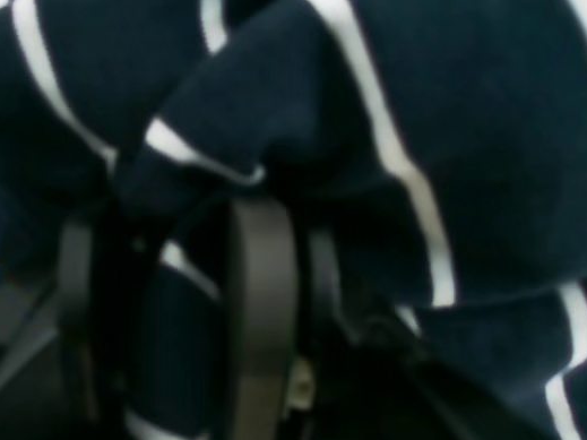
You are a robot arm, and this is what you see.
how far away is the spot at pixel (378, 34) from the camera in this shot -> approximately 94 mm
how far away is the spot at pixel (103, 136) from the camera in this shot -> approximately 104 mm
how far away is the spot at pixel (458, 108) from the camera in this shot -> approximately 98 mm
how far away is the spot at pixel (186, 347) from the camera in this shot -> approximately 95 mm
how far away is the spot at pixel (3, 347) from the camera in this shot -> approximately 78 mm
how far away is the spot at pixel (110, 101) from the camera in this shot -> approximately 101 mm
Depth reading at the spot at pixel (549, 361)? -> approximately 126 mm
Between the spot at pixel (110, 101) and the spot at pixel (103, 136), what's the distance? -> approximately 6 mm
